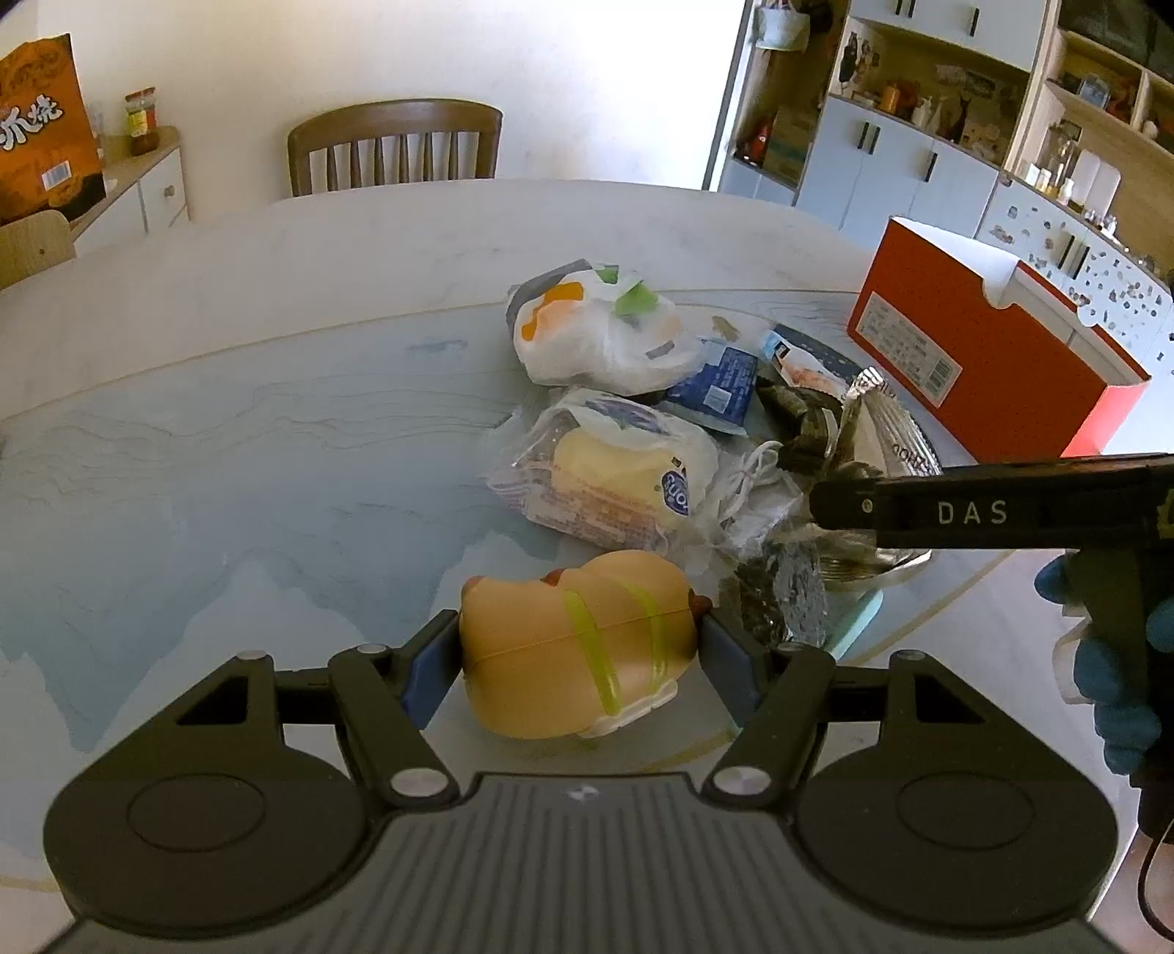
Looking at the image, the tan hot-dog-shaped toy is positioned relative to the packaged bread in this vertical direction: down.
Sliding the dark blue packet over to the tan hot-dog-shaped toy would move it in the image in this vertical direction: down.
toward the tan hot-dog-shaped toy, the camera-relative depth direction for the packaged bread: closer
